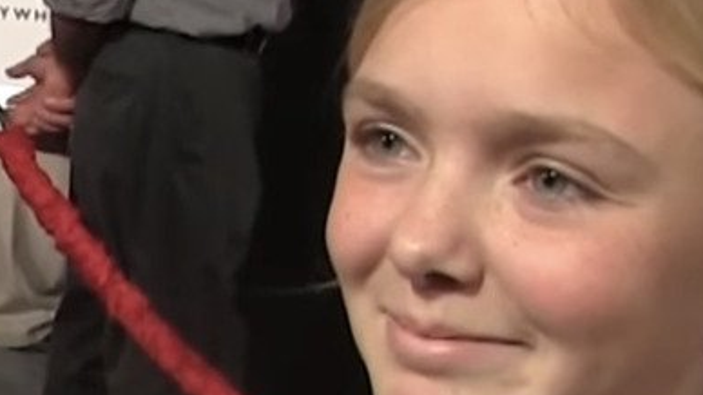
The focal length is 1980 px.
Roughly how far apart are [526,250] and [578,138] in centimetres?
6

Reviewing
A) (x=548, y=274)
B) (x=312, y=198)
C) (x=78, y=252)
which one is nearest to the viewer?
(x=548, y=274)

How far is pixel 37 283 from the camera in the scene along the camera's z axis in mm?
3967

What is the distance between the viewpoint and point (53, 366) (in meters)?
2.92

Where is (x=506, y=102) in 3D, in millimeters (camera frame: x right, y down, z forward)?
(76, -47, 978)

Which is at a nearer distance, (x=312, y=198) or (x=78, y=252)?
(x=78, y=252)

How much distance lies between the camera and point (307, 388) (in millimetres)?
3605

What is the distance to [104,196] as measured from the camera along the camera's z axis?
2.70 meters

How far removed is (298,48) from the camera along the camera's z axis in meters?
3.38

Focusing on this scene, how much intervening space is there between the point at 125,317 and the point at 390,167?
1423 millimetres

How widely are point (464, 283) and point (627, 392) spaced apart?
4.6 inches

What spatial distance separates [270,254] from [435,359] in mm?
2559

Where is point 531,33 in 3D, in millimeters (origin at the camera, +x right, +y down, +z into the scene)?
(89, -81, 983)

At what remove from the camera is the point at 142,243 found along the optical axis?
2732 millimetres

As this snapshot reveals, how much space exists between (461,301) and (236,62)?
1.71m

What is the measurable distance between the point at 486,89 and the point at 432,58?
1.5 inches

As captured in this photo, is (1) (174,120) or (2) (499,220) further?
(1) (174,120)

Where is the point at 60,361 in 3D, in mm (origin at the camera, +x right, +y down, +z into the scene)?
(-422, 238, 2910)

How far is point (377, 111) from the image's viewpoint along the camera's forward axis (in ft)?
3.38

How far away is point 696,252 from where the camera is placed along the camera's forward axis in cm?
101

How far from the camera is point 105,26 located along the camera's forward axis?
269 centimetres

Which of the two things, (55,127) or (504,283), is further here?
(55,127)

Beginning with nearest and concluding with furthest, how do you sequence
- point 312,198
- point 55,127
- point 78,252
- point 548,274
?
point 548,274 < point 78,252 < point 55,127 < point 312,198
